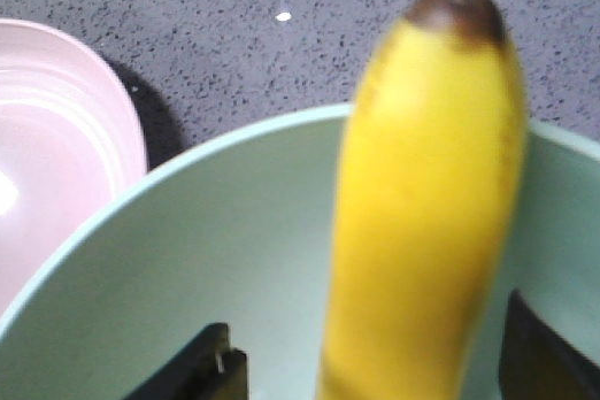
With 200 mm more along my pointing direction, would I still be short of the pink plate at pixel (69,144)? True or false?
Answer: False
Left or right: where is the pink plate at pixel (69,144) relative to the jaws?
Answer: Left
